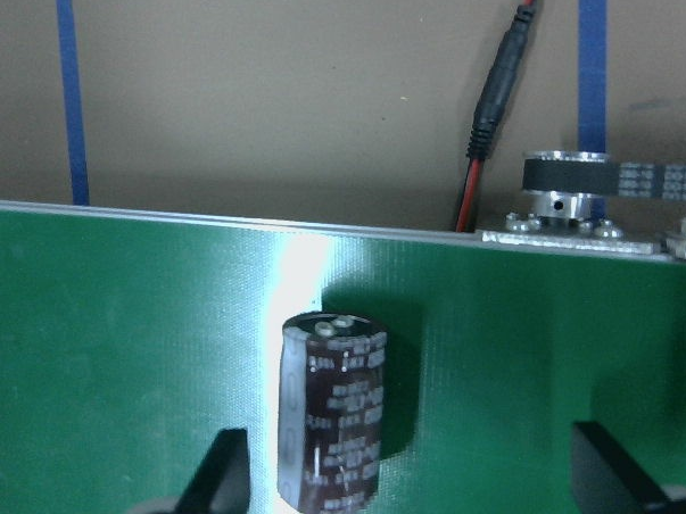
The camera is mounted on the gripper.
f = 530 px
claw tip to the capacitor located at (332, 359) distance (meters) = 0.038
